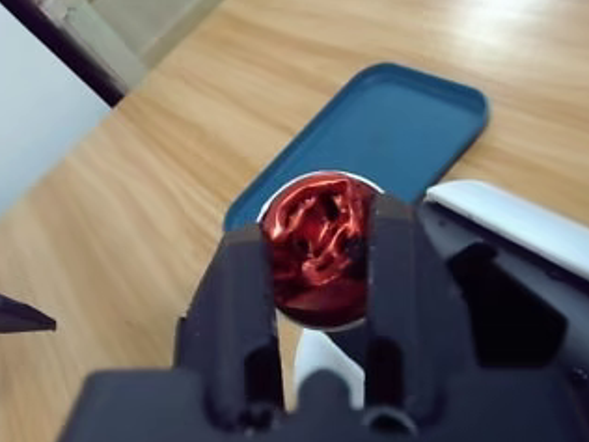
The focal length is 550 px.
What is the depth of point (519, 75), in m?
0.478
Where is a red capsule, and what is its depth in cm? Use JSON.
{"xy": [315, 247], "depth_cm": 11.7}
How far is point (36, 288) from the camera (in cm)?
65.9
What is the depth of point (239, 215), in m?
0.548
